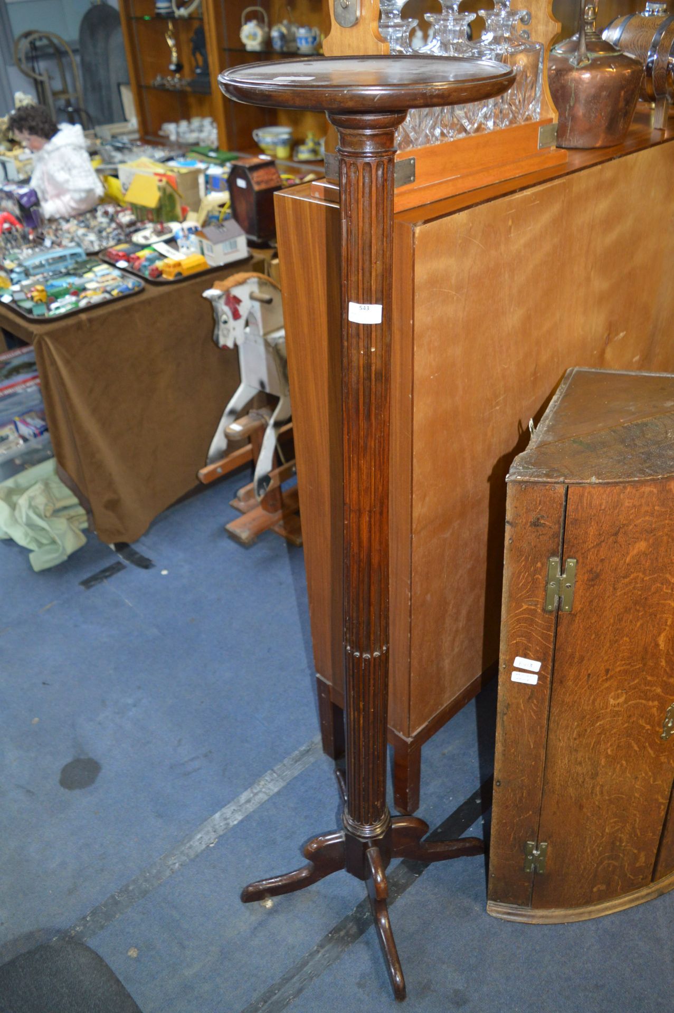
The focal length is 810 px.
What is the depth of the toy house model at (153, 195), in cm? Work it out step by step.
Endpoints: (125, 197), (180, 197)
Physical size ≈ 23.4 cm
Size in pixels = 180 - 125 = 55 px
Distance from the camera = focal length · physical size / size in pixels = 810 · 23.4 / 55 = 344.6 cm
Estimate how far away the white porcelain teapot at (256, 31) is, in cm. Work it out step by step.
Endpoints: (254, 5), (254, 51)
Physical size ≈ 23.1 cm
Size in pixels = 51 - 5 = 46 px
Distance from the camera = focal length · physical size / size in pixels = 810 · 23.1 / 46 = 406.8 cm
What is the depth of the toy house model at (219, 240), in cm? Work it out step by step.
Endpoints: (200, 251), (246, 237)
Physical size ≈ 17.6 cm
Size in pixels = √((246 - 200)² + (251 - 237)²) = 48 px
Distance from the camera = focal length · physical size / size in pixels = 810 · 17.6 / 48 = 297.0 cm
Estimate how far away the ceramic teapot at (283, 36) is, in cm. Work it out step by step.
Endpoints: (283, 20), (283, 52)
Physical size ≈ 15.7 cm
Size in pixels = 52 - 20 = 32 px
Distance from the camera = focal length · physical size / size in pixels = 810 · 15.7 / 32 = 397.4 cm
